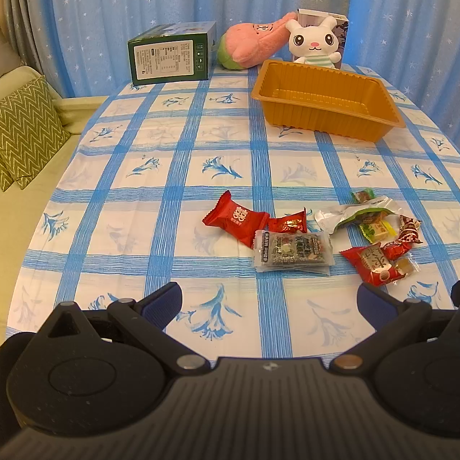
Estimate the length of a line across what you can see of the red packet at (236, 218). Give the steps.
Physical size ≈ 5.3 cm
Endpoints: (215, 206), (256, 230)
Size in pixels = √((256 - 215)² + (230 - 206)²) = 48 px
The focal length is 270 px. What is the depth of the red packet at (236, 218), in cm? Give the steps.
Depth = focal length × physical size / size in pixels = 270 × 5.3 / 48 = 29.8 cm
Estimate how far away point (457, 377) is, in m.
0.044
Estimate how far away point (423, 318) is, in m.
0.077
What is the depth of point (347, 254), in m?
0.290
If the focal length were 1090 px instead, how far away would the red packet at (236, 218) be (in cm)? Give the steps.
Depth = focal length × physical size / size in pixels = 1090 × 5.3 / 48 = 120.4 cm
